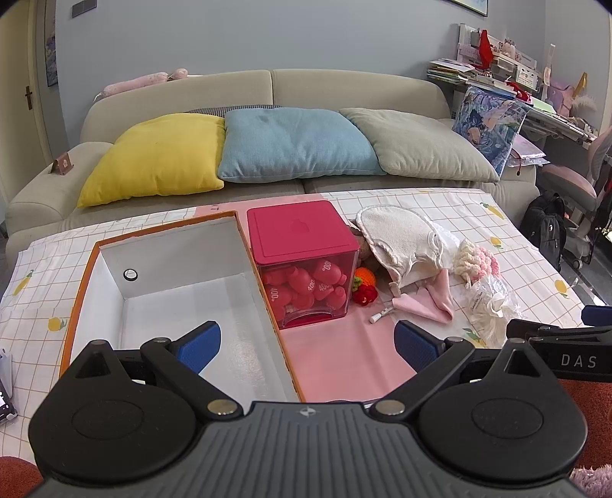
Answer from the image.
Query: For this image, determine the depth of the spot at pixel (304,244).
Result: 0.315 meters
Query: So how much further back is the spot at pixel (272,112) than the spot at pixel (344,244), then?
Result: 0.487 meters
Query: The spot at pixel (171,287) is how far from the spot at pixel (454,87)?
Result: 1.689 meters
